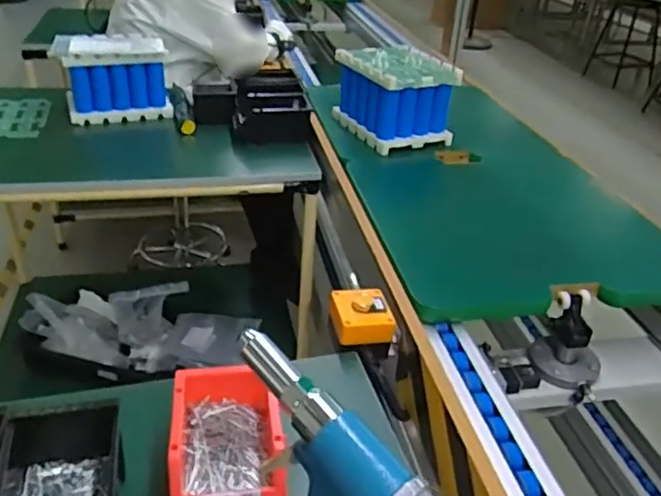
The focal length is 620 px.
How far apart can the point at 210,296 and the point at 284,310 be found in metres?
0.29

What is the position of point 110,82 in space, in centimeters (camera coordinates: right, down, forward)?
(-54.1, -40.7, 152.6)

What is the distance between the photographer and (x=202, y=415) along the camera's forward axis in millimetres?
673

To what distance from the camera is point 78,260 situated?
8.737 feet

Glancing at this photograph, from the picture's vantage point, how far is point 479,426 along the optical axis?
28.21 inches

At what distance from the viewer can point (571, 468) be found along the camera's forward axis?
4.375 feet

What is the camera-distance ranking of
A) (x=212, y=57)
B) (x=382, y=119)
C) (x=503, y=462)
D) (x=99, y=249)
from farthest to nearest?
(x=99, y=249)
(x=212, y=57)
(x=382, y=119)
(x=503, y=462)

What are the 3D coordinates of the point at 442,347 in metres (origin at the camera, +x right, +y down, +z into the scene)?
(0.153, 0.137, 0.850)

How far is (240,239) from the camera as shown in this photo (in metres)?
2.68

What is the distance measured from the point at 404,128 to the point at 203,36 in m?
0.87

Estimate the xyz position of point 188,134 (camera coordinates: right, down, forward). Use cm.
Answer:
(-35.5, -28.3, 155.0)

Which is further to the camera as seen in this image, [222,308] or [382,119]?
[222,308]

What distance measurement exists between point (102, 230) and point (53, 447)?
2132mm

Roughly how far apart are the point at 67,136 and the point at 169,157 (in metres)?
0.24

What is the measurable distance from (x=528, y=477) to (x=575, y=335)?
1.115 feet

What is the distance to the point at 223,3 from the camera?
1.89 meters

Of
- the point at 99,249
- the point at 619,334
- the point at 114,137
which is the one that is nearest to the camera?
the point at 619,334

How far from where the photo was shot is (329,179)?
1.39 metres

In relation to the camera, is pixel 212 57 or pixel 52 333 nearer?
pixel 52 333

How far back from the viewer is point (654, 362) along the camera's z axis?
1.10m

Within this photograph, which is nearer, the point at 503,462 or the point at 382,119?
the point at 503,462

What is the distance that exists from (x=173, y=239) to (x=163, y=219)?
88 millimetres

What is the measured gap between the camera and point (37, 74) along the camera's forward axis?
2206 millimetres
